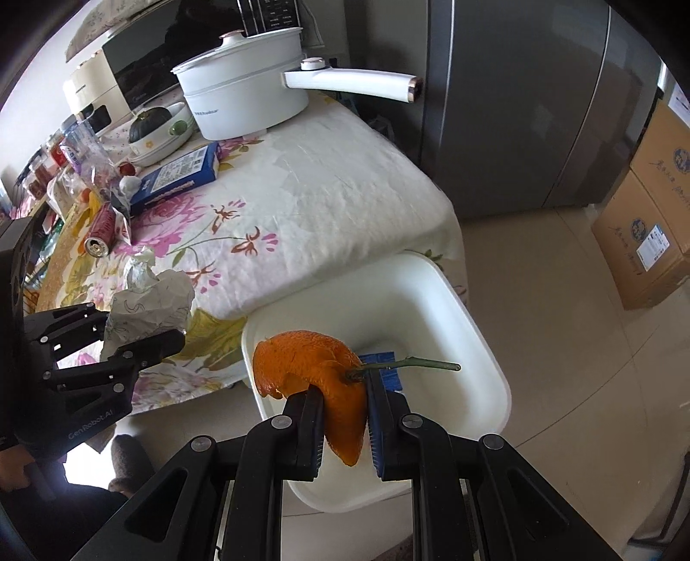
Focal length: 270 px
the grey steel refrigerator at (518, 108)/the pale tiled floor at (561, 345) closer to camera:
grey steel refrigerator
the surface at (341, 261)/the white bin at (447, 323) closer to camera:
surface at (341, 261)
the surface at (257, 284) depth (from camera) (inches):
8.9
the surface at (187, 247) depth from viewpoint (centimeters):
25.8
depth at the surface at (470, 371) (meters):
0.260
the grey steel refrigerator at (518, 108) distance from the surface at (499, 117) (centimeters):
5.0
